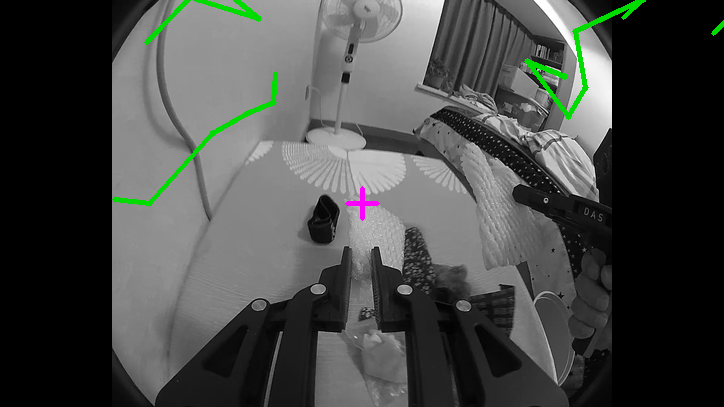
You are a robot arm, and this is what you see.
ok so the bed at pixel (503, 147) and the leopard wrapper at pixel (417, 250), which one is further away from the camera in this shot bed
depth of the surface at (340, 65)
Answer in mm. 1061
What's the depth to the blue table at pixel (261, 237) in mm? 208
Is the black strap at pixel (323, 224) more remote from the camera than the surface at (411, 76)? no
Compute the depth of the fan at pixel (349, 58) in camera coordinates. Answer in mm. 867
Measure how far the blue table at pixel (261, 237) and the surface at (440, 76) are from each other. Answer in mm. 1809
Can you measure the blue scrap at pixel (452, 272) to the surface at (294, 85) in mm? 775
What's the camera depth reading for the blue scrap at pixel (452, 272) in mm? 204
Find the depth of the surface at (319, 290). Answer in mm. 77
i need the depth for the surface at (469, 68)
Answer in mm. 1540
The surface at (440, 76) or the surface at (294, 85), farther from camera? surface at (440, 76)
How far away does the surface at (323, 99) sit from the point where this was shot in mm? 1201
